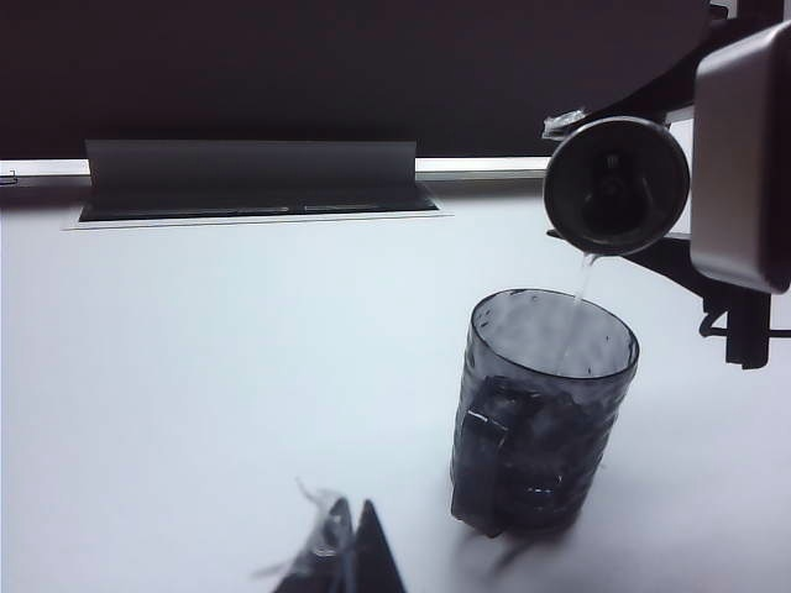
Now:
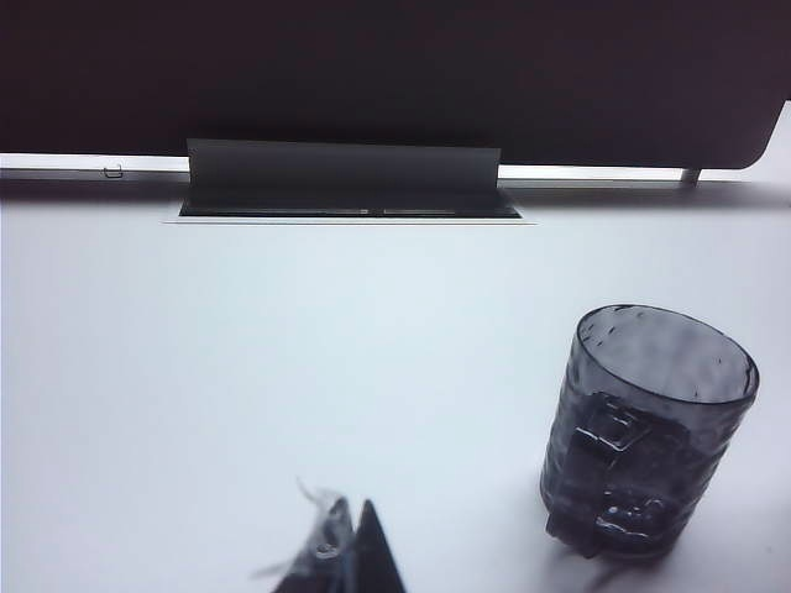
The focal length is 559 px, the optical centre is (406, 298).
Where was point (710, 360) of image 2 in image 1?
[599, 337]
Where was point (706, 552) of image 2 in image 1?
[606, 521]
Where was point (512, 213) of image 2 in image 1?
[429, 205]
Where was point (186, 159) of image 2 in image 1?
[85, 162]
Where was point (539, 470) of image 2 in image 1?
[449, 457]
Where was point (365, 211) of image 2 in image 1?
[285, 209]
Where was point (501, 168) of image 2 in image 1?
[417, 161]
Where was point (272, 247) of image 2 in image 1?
[181, 250]
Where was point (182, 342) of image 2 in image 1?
[80, 354]
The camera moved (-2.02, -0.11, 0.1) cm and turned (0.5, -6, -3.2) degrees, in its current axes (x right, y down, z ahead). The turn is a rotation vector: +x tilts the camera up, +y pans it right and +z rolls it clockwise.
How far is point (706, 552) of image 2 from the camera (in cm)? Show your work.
Same point in image 1: (606, 521)
Lens distortion: small
Without the rotation = (606, 521) rotated by (-0.5, 6, 3.2) degrees = (662, 550)
Shift in x = 662 - 706 = -44 px
Pixels from centre = 662 - 406 = 256 px
Depth = (focal length * move right - pixels from centre * move ahead) / shift = (559 * (-2.02) - 256 * 0.1) / (-44) = (-1129.18 - 25.6) / (-44) = -1154.78 / (-44) = 26.2 cm
